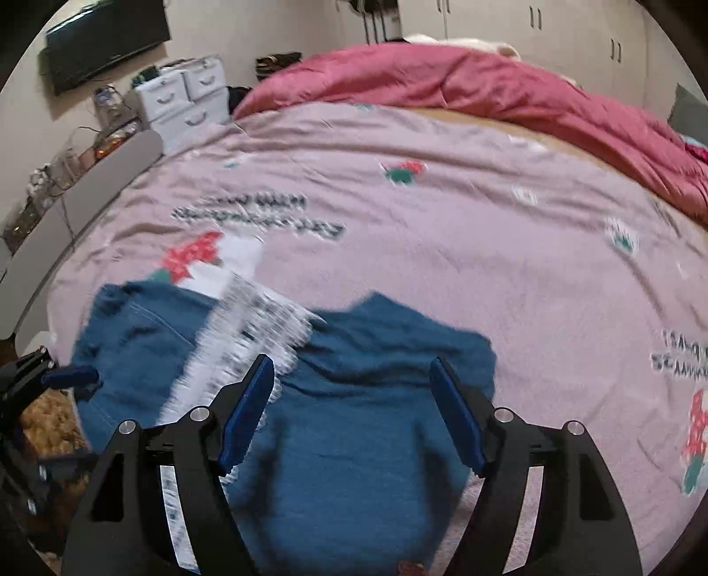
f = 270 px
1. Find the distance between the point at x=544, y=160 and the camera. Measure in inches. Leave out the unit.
12.0
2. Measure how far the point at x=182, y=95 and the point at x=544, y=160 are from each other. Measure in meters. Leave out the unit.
1.547
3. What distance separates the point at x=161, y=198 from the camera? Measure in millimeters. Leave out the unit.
364
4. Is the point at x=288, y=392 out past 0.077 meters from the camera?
Yes
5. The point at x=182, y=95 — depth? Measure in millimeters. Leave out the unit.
913
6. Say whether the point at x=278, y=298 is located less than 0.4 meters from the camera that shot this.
Yes
